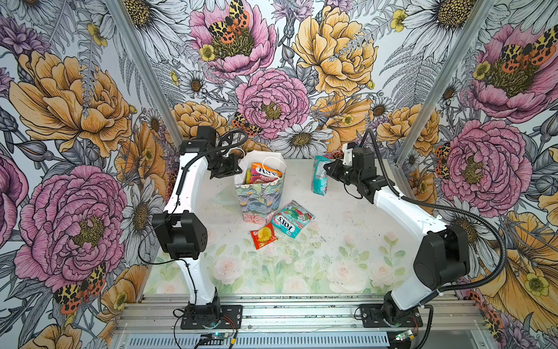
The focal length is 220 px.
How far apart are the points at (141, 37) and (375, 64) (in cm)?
89.5
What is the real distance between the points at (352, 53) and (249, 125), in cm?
55.3
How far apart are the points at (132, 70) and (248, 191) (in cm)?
62.0
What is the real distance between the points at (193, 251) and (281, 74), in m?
0.750
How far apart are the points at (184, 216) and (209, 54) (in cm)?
67.8
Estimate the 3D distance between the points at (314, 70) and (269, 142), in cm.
42.4
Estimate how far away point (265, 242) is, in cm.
92.0
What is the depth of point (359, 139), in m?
1.180
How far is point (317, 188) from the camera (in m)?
0.883
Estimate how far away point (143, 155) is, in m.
0.886
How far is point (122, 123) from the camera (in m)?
0.766
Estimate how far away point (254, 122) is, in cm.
108.9
